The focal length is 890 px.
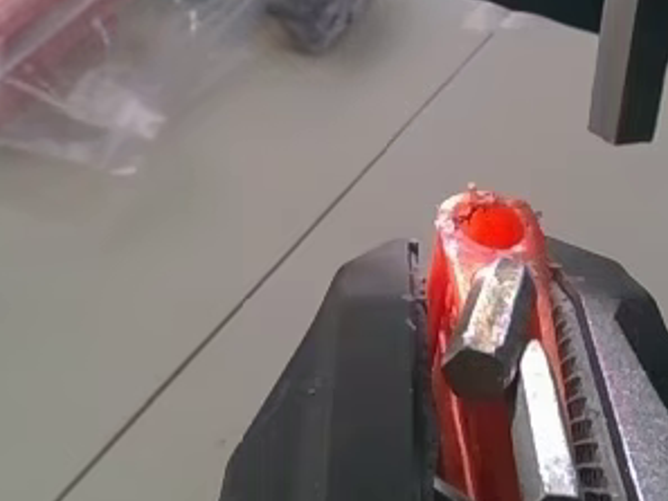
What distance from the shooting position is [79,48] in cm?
46.8

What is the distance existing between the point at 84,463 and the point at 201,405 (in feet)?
0.149

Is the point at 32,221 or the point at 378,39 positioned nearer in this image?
the point at 32,221

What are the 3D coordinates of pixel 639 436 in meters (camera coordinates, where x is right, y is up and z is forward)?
(0.022, -0.013, 0.064)

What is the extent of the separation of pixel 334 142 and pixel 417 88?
92 millimetres

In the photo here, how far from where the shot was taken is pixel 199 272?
39.2cm

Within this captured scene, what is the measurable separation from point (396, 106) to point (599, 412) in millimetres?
476

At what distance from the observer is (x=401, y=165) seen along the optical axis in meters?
0.480

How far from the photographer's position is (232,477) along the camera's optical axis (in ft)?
0.221

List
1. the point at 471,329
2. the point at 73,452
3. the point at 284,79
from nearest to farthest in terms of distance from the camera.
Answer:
the point at 471,329 → the point at 73,452 → the point at 284,79

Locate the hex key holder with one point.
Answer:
(495, 454)

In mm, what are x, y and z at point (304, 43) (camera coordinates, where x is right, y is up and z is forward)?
(-19, 136, 585)

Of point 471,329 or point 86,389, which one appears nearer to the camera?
point 471,329

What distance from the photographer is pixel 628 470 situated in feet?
0.203

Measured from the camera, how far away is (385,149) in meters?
0.494

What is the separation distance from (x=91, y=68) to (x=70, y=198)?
81 millimetres

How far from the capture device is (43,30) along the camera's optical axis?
0.457 meters

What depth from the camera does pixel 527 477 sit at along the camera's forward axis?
65 mm
